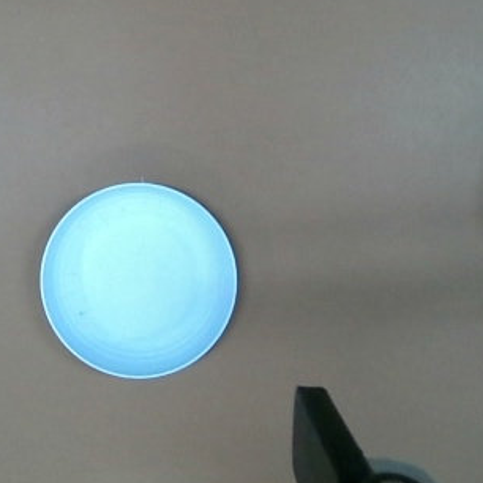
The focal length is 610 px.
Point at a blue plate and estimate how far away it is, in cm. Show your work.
Pixel: (139, 281)
Opposite edges: (40, 281), (237, 281)
Size in pixels = 237 − 40 = 197 px
Actual size ≈ 20.0 cm
Distance = focal length × actual size / size in pixels = 610 × 20.0 / 197 = 61.9 cm
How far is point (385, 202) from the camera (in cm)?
63.9
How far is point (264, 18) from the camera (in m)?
0.638
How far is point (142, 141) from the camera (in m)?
0.641
